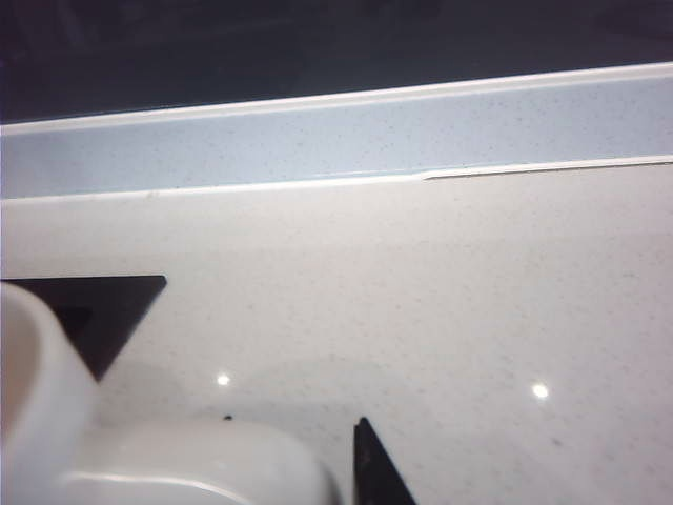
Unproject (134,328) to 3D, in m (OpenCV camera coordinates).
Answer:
(-0.093, 0.035, 0.215)

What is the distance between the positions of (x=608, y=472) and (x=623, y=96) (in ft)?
0.70

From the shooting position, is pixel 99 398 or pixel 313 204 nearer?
pixel 99 398

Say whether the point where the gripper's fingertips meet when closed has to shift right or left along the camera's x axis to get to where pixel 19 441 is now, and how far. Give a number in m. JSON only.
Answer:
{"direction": "left", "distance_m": 0.035}

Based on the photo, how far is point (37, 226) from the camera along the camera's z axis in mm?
318

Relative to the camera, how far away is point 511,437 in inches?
5.90

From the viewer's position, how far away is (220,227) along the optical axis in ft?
0.94

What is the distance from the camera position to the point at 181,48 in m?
0.30

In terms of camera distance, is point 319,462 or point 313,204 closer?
point 319,462

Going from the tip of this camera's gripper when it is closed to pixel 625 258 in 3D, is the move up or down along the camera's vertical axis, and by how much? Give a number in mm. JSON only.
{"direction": "up", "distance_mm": 34}

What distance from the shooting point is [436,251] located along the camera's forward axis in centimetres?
23.9

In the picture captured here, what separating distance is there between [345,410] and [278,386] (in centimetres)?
2.8

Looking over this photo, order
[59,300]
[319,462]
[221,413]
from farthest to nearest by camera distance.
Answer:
[59,300]
[221,413]
[319,462]

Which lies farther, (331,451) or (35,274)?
(35,274)

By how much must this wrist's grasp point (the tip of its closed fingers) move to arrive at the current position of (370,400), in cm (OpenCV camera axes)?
(1.9, 1.5, 7.1)

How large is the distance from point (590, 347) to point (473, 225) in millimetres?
95

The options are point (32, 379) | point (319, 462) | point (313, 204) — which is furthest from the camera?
point (313, 204)

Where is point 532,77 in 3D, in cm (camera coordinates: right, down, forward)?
(10.8, -9.9, 27.4)

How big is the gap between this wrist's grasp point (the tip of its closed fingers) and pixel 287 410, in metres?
0.07

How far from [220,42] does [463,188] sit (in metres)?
0.17

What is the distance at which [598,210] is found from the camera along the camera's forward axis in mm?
252

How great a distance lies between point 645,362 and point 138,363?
191 millimetres

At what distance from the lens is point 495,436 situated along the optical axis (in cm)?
15.1

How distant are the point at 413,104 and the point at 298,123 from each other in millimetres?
71

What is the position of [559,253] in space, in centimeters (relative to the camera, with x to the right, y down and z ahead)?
(10.2, 0.1, 22.6)

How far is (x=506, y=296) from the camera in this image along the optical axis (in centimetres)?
20.5

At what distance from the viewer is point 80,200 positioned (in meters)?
0.35
